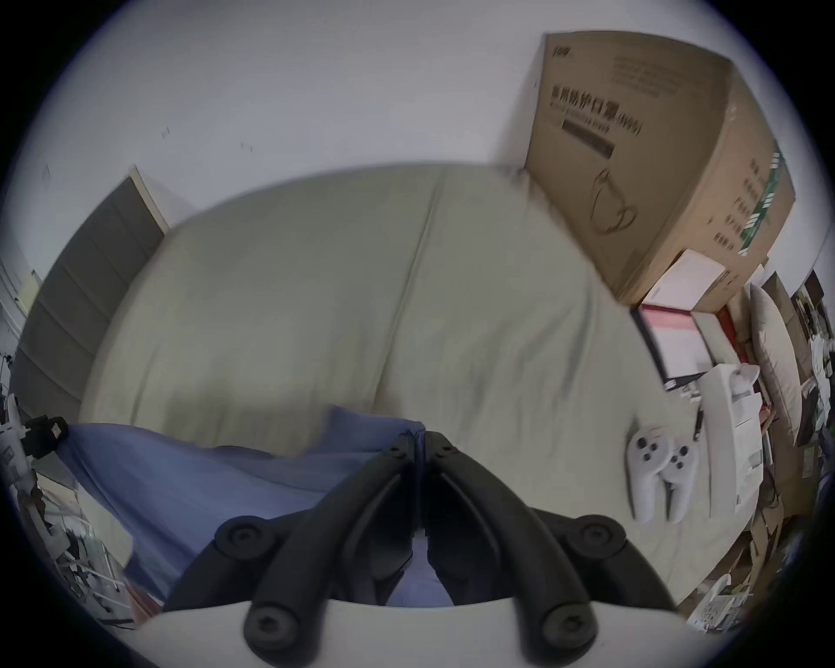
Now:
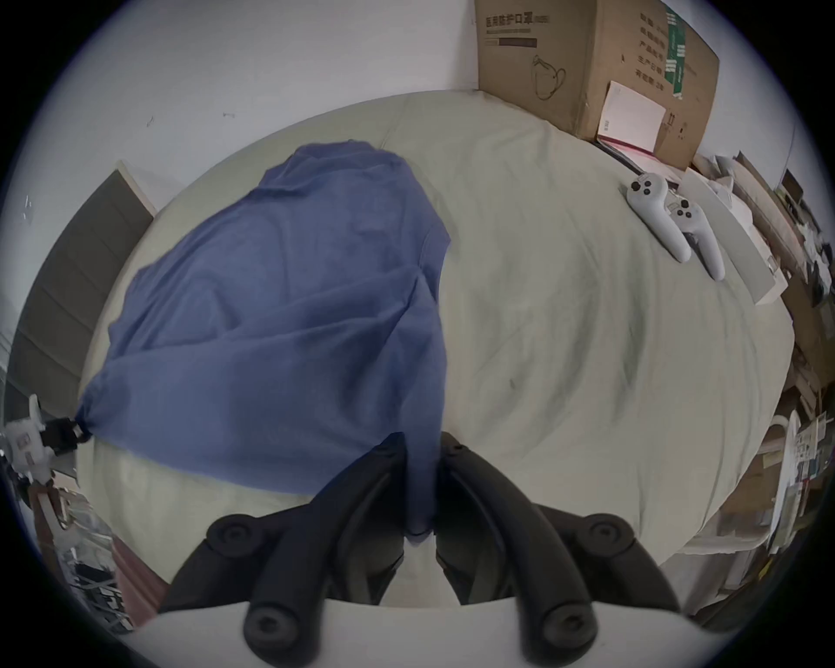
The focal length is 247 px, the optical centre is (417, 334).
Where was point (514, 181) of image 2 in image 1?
[518, 449]
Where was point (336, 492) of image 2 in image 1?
on the gripper
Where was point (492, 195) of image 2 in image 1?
hidden
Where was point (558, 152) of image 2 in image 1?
[588, 365]
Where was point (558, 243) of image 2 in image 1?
hidden
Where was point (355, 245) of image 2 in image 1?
hidden
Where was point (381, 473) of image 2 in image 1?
on the gripper
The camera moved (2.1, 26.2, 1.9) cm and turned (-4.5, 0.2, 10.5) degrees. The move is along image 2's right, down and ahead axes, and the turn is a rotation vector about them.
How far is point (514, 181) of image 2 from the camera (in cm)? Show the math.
In image 1: (518, 449)
Lens distortion: too large to triangulate
Estimated depth ~ 23.4 cm
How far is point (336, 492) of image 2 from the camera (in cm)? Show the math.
In image 1: it moves with the camera, so can't triangulate
Estimated depth ~ 6.2 cm
